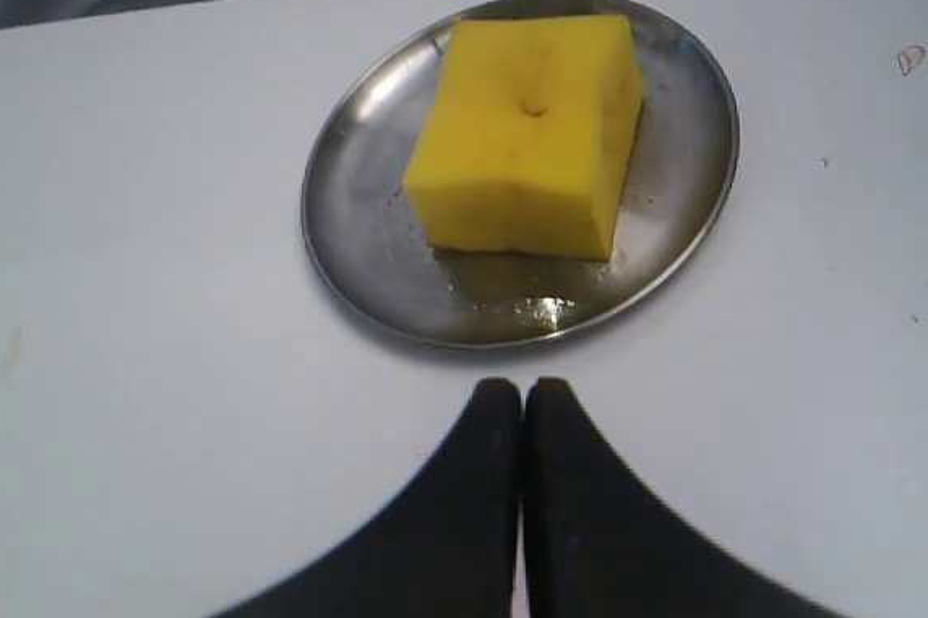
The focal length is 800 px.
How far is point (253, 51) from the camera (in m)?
0.62
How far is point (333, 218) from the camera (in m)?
0.49
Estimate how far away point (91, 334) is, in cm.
49.9
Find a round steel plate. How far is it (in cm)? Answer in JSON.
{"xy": [683, 174], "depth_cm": 44.7}
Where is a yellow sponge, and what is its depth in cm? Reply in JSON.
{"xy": [529, 133], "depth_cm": 41.4}
